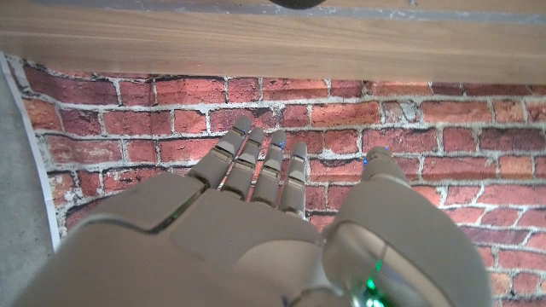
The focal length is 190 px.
camera to point (x=496, y=117) distance pls
Report lengths in centimetres.
Answer:
49.2 centimetres
How far off is point (x=72, y=170) from whoever took this picture? Report lengths in centimetres.
Answer:
41.3 centimetres
What distance separates point (x=271, y=124) from point (x=174, y=66)? Report lengths in centimetres.
Answer:
26.3 centimetres
What depth would a depth sensor at the camera report for point (x=357, y=92)? Report lengths in centimetres.
Answer:
51.0 centimetres
How far apart are point (x=496, y=117) and point (x=283, y=31) in real space, point to point? Report lengths in centimetres.
Answer:
60.4 centimetres
From the camera's point of view, which is nearer: point (x=283, y=31) or point (x=174, y=66)?
Answer:
point (x=283, y=31)
distance camera point (x=55, y=186)
Report lengths in centimetres.
Answer:
37.7 centimetres
How far away from the viewer does point (x=271, y=124) sit? Report lengths in centimetres.
Answer:
54.1 centimetres
